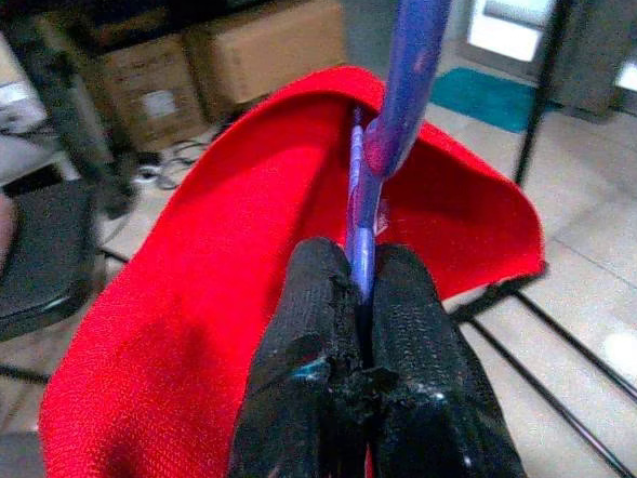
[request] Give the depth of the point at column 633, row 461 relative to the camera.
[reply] 74.5 centimeters.
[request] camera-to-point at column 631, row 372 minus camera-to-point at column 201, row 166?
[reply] By about 71.3 centimeters.
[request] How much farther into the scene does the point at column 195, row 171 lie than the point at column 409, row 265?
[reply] Roughly 5.8 centimeters farther from the camera.
